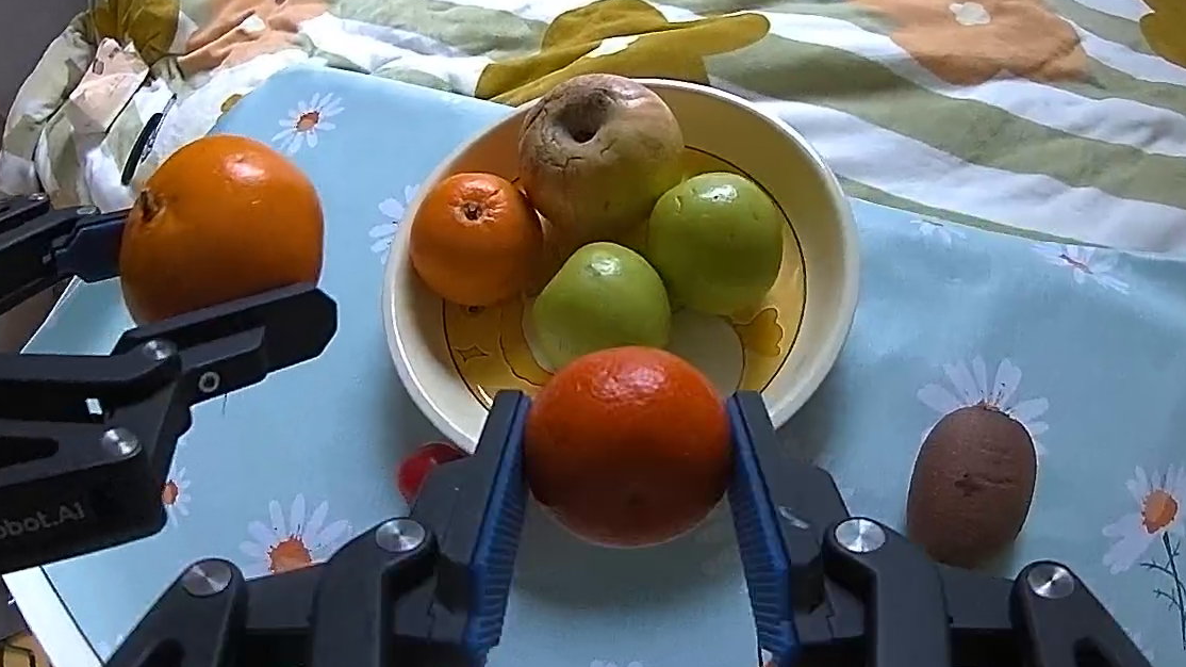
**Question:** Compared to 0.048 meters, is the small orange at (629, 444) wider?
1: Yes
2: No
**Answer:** 2

